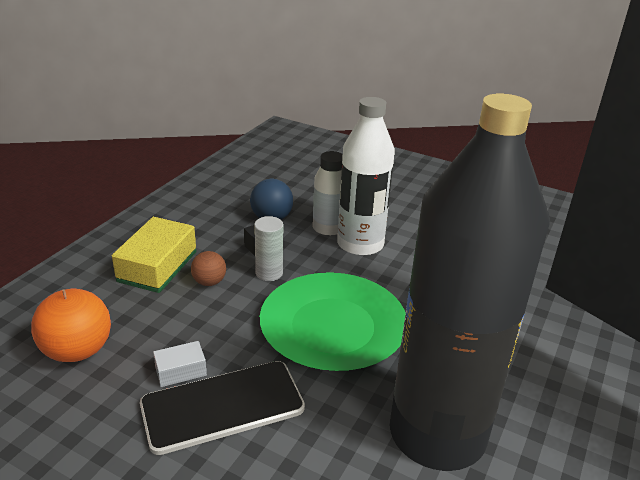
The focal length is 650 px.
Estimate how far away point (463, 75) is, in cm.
326.1
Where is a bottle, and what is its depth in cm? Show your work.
Location: (469, 291)
Endpoints: (413, 265), (528, 297)
Apparent size = sqrt((528 - 413)^2 + (297 - 265)^2) = 119 px
True size: about 8.4 cm
Depth = focal length * true size / apparent size = 650 * 8.4 / 119 = 45.9 cm
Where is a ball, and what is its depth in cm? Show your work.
Location: (271, 199)
Endpoints: (250, 199), (292, 199)
Apparent size = 292 - 250 = 42 px
True size: about 5.4 cm
Depth = focal length * true size / apparent size = 650 * 5.4 / 42 = 83.6 cm
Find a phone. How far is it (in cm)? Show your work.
Location: (219, 407)
Endpoints: (145, 426), (294, 384)
Apparent size = sqrt((294 - 145)^2 + (426 - 384)^2) = 155 px
True size: about 13.9 cm
Depth = focal length * true size / apparent size = 650 * 13.9 / 155 = 58.3 cm
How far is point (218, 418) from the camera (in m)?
0.57
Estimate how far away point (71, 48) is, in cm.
286.1
